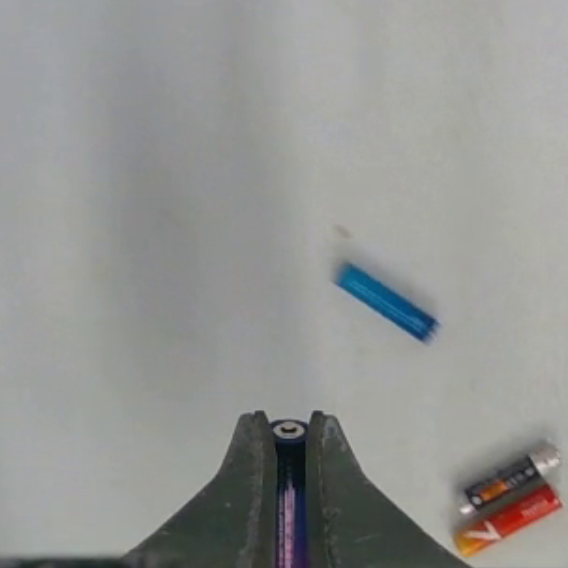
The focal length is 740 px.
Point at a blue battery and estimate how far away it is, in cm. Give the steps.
Location: (353, 280)
Edge pixels: (339, 271), (432, 331)
Apparent span = √((432 − 339)² + (331 − 271)²) = 111 px
True span ≈ 4.3 cm
Distance = focal length × true span ÷ apparent span = 740 × 4.3 ÷ 111 = 28.7 cm
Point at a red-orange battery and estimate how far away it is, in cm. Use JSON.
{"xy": [477, 535], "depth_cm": 28.3}
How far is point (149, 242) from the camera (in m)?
0.310
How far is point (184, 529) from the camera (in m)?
0.089
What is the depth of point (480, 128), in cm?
28.1
